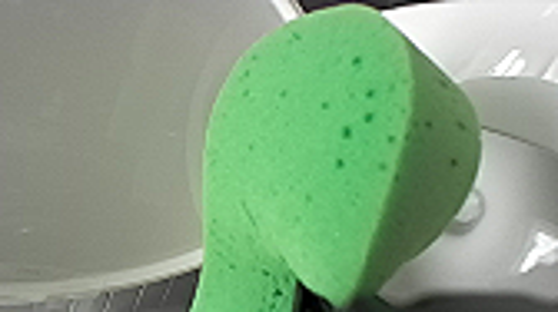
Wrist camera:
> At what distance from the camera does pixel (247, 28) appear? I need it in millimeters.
About 285 millimeters
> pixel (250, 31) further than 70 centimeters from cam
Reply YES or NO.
NO
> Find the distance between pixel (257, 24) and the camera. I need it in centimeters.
About 29 centimeters
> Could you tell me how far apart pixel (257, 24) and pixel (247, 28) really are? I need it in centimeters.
About 1 centimeter
